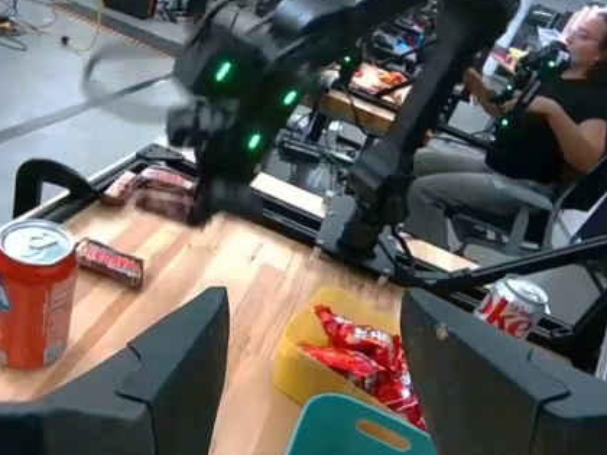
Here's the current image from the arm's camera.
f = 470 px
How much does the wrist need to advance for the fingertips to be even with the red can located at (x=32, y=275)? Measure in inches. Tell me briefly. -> Looks like 8.6 in.
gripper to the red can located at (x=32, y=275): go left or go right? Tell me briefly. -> Left for the red can located at (x=32, y=275).
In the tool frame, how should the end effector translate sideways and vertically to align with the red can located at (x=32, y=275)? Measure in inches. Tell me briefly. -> Go 7.6 in to the left and 3.7 in down.
